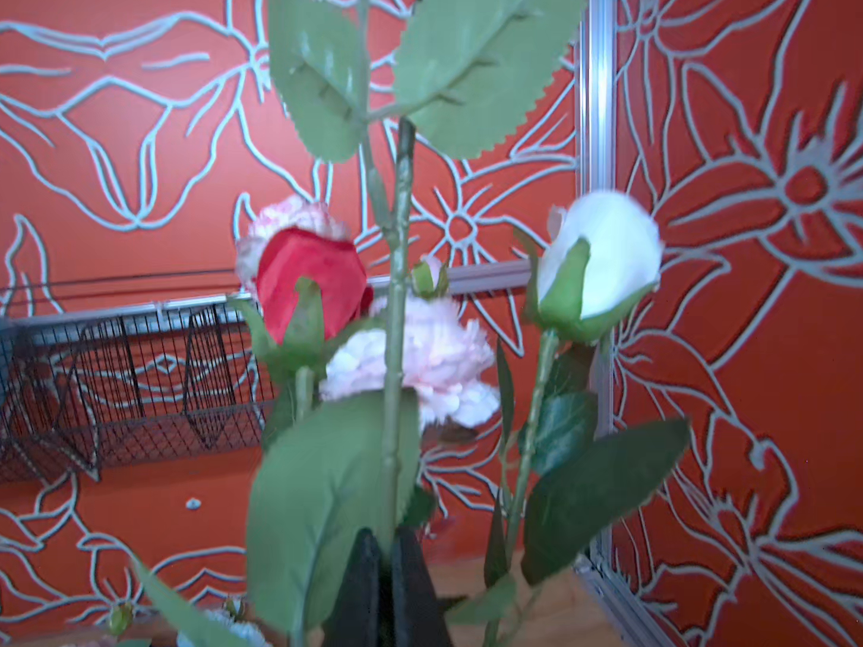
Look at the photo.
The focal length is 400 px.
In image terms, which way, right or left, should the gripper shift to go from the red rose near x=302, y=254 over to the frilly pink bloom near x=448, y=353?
right
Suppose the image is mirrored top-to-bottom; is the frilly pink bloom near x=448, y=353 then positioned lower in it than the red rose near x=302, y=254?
no
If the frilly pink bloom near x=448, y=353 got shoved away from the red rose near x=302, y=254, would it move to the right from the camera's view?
yes
